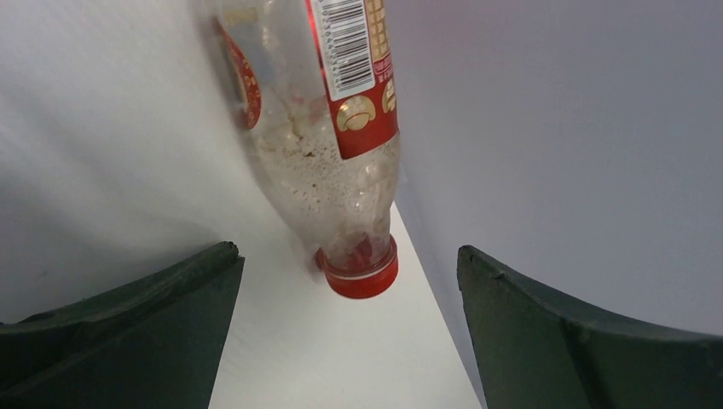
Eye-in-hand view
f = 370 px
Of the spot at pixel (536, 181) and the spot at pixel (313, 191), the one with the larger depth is the spot at pixel (536, 181).
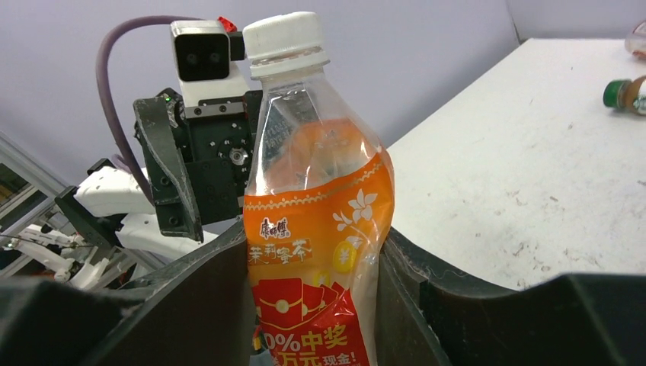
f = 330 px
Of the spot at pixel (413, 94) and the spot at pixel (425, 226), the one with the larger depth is the spot at pixel (413, 94).
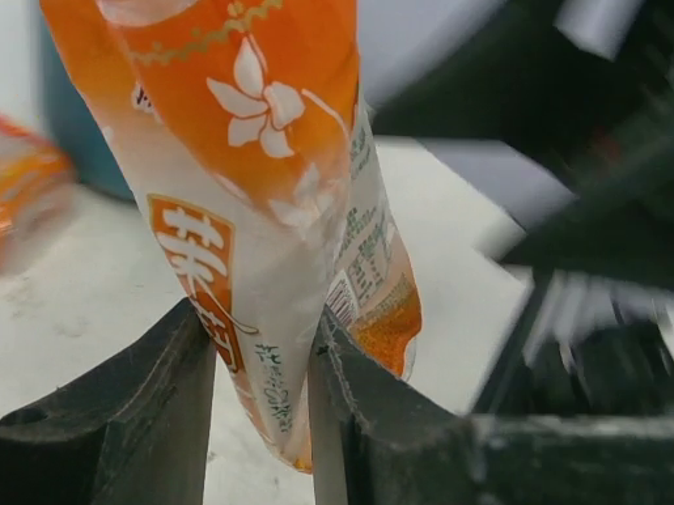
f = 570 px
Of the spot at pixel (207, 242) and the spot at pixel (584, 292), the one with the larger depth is the spot at pixel (584, 292).
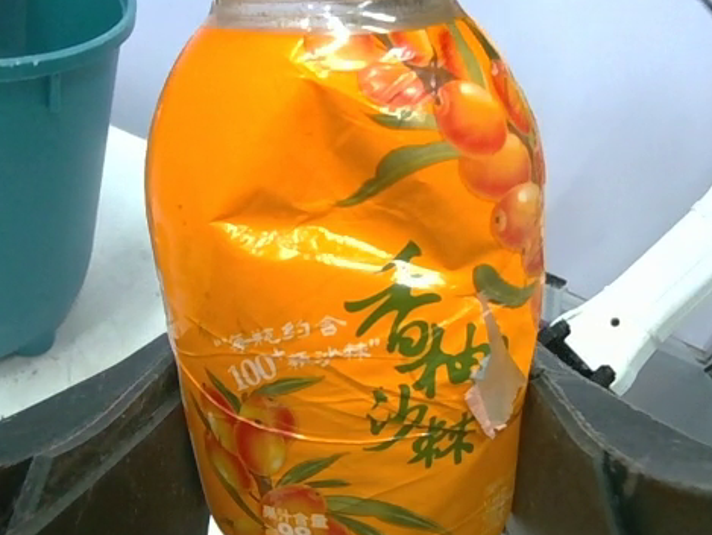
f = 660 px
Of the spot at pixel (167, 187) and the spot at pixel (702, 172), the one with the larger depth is the spot at pixel (702, 172).
